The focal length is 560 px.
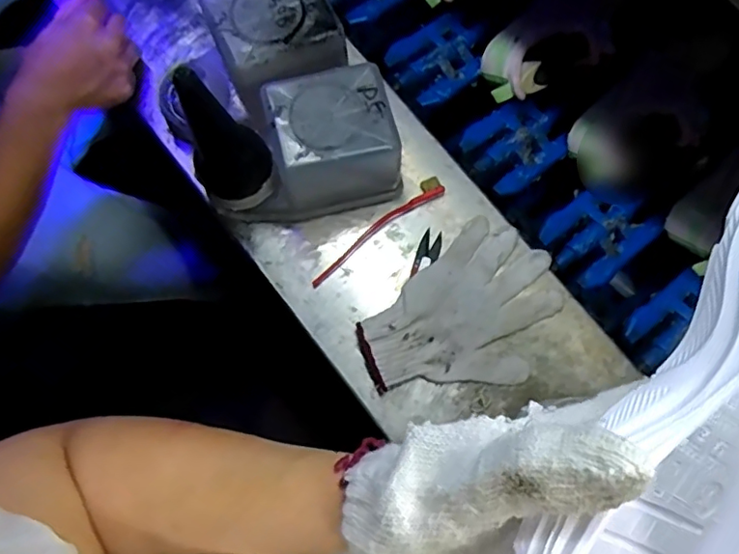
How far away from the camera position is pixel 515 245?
576 millimetres

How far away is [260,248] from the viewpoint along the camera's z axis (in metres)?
0.590

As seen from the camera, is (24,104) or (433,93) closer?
(24,104)

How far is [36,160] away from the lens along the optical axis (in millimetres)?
541

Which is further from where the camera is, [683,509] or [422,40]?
[422,40]

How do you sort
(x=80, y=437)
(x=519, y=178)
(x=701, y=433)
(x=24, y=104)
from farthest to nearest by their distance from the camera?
(x=519, y=178), (x=24, y=104), (x=80, y=437), (x=701, y=433)

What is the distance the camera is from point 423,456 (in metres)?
0.217

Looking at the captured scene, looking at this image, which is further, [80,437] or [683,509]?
[80,437]

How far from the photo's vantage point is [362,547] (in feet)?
0.722

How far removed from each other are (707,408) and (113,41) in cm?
56.3

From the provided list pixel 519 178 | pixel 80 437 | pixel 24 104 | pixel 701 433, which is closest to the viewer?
pixel 701 433

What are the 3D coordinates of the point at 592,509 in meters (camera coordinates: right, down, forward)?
(0.067, 0.069, 0.164)

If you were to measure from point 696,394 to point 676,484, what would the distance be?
45 mm

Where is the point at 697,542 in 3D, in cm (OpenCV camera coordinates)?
(12.9, 10.5, 21.4)

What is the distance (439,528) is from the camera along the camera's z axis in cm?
20.1

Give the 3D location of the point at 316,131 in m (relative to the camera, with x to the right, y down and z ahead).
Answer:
(-0.046, -0.128, 0.501)

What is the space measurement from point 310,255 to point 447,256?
140 mm

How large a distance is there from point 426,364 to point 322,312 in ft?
0.379

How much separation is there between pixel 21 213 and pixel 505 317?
18.82 inches

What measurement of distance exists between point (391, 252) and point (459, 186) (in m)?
0.102

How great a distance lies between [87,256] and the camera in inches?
30.35

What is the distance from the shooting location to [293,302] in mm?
566

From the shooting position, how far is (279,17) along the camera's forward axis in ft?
1.713
